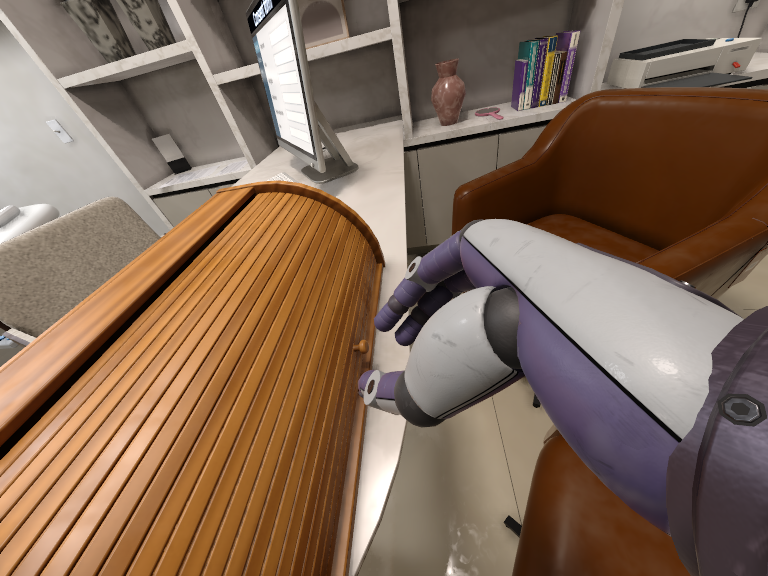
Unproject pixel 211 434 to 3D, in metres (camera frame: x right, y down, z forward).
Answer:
(-0.110, 0.094, 0.175)

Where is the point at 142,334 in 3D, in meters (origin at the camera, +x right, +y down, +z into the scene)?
(-0.187, 0.036, 0.212)

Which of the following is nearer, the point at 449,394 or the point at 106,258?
the point at 449,394

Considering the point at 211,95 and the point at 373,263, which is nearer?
the point at 373,263

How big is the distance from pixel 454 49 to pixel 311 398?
1.653 metres

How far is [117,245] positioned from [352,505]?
4.583 ft

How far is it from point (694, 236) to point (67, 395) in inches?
36.05

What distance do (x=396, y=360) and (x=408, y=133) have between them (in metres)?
1.211

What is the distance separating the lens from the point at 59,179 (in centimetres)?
188.1

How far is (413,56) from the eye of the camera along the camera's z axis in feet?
4.298

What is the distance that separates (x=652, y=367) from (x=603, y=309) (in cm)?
1.3

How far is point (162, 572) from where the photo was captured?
13.2 cm

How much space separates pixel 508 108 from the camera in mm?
1317

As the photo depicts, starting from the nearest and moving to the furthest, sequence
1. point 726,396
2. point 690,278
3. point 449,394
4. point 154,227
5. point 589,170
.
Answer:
point 726,396
point 449,394
point 690,278
point 589,170
point 154,227

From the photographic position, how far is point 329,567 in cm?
20.1

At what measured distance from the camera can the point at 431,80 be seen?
1367mm

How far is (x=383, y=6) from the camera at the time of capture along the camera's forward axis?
120.4 centimetres

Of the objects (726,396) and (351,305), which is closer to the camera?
(726,396)

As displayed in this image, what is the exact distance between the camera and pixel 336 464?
0.234 meters

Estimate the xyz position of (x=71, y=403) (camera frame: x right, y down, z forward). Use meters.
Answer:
(-0.197, 0.073, 0.172)

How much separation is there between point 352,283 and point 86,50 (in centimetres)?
205.1

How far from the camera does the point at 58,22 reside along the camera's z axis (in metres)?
1.229

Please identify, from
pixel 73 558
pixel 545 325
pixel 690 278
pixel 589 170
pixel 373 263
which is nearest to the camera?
pixel 545 325
